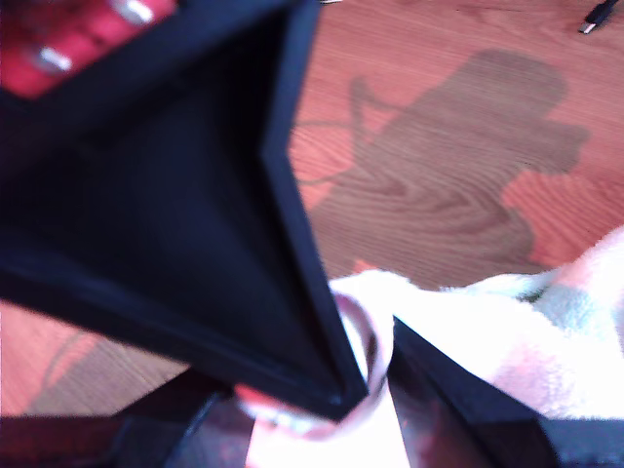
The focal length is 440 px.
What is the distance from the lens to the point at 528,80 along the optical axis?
29.1 centimetres

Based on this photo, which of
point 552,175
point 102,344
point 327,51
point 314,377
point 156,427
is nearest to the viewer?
point 156,427

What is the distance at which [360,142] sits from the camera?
310mm

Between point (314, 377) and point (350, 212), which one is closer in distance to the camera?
point (314, 377)

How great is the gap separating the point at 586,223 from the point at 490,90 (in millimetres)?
113

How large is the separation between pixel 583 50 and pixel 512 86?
0.167 feet

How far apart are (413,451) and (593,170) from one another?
0.705 feet

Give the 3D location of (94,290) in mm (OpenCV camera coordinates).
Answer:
(-28, 7, 56)

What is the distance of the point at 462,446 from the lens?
0.254 feet

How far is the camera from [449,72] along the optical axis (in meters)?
0.315

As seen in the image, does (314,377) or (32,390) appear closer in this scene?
(314,377)

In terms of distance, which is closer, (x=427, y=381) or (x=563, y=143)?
(x=427, y=381)

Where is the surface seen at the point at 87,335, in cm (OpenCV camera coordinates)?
(-16.1, 6.9, 30.9)

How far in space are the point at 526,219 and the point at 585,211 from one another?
30 mm

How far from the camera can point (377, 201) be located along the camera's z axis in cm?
28.4

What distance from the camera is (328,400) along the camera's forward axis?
0.277 feet

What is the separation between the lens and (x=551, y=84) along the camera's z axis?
0.932 feet

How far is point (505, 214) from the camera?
25.3 cm

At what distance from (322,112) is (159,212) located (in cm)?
29.4

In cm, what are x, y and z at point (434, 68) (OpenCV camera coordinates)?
(8.4, -12.2, 32.1)

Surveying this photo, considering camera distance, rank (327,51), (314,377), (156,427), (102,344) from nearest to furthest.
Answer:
(156,427) → (314,377) → (102,344) → (327,51)

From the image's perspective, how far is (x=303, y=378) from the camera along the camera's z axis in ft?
0.271

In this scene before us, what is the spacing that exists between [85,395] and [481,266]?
25.8 cm
